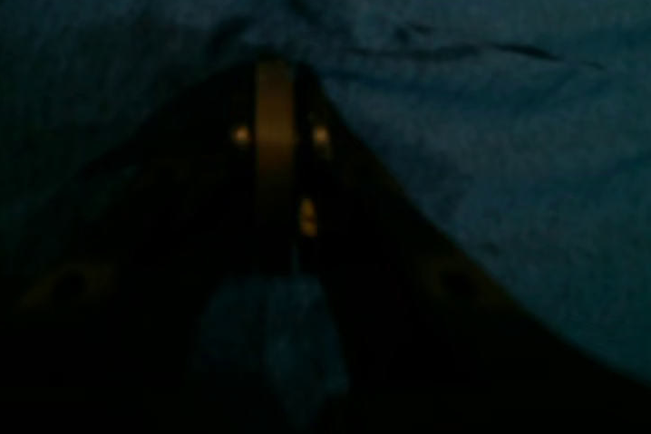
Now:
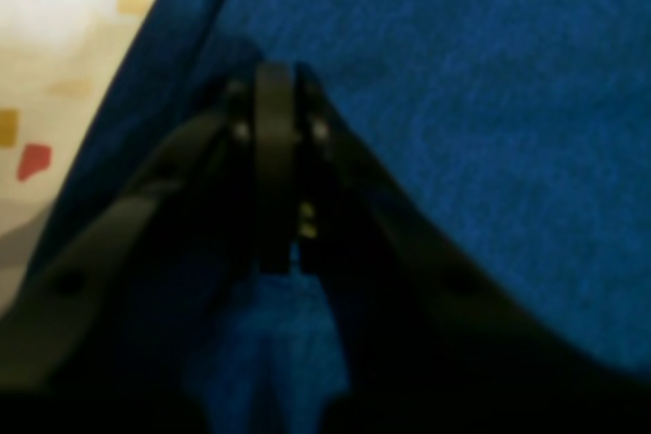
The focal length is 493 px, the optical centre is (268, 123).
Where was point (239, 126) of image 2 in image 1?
on the gripper
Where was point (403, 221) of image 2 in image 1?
on the gripper
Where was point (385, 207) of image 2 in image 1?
on the gripper
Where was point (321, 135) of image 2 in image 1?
on the gripper
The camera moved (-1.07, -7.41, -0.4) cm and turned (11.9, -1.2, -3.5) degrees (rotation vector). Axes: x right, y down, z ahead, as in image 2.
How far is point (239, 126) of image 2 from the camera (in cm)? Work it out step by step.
Match in image 1: it moves with the camera, so can't triangulate
Estimated depth ~ 9.8 cm
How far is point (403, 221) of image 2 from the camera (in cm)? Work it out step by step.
Match in image 1: it moves with the camera, so can't triangulate
Estimated depth ~ 7.3 cm
